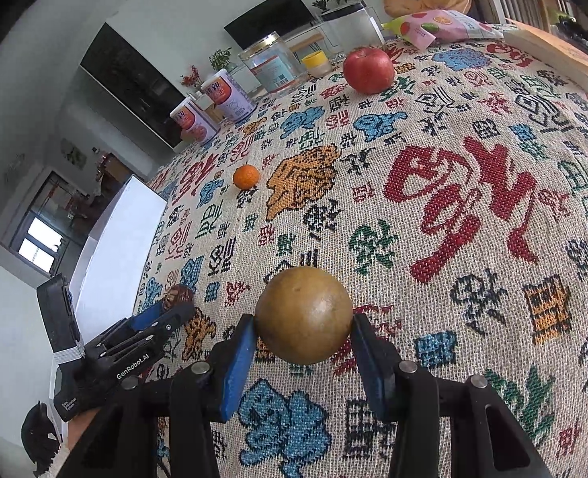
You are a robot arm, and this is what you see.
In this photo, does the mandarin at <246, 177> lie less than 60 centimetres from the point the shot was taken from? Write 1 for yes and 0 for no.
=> 1
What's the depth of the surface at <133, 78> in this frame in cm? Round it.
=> 222
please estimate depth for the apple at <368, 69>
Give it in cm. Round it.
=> 24
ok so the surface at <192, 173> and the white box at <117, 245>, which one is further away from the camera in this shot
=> surface at <192, 173>
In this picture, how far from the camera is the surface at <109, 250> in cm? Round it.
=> 32
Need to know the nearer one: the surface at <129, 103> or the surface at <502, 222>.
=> surface at <502, 222>
